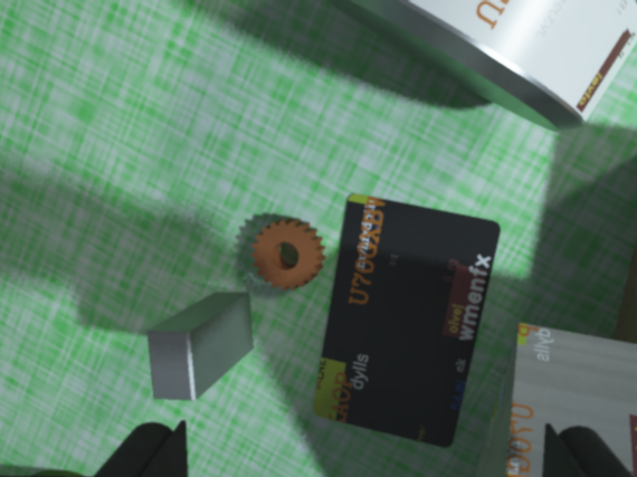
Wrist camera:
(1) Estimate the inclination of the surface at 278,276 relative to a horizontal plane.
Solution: 1°.
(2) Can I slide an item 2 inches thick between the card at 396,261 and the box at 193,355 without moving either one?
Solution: No.
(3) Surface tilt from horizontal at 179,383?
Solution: 0°.
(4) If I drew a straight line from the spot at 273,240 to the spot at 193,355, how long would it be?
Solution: 2 inches.
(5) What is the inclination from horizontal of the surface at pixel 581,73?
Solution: 53°.
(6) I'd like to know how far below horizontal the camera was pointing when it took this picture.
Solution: 73°.
